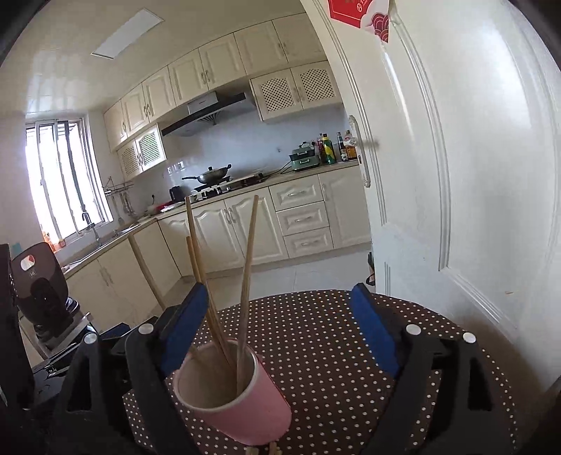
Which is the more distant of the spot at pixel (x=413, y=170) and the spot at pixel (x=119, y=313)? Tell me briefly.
The spot at pixel (x=119, y=313), I'd say.
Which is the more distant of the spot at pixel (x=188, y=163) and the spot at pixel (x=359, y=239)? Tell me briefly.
The spot at pixel (x=188, y=163), I'd say.
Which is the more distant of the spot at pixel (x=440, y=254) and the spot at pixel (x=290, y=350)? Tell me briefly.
The spot at pixel (x=440, y=254), I'd say.
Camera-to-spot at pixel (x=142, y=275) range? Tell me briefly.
It's 55.1 inches away.
